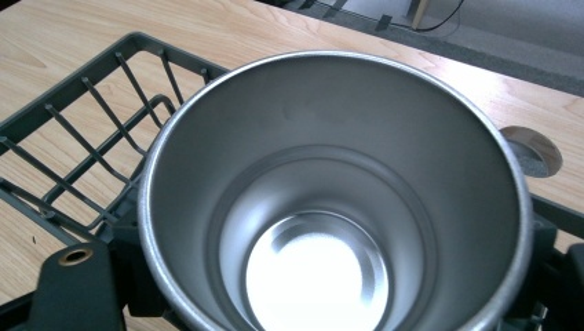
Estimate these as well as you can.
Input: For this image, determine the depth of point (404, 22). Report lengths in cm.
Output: Its depth is about 142 cm.
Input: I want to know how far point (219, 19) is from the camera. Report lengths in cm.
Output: It's roughly 33 cm from the lens.
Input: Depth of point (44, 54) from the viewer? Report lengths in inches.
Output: Roughly 12 in from the viewpoint.
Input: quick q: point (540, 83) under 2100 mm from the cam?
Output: Yes.
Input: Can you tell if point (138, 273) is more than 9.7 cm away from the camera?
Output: No.
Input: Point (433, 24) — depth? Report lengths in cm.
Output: Approximately 140 cm.
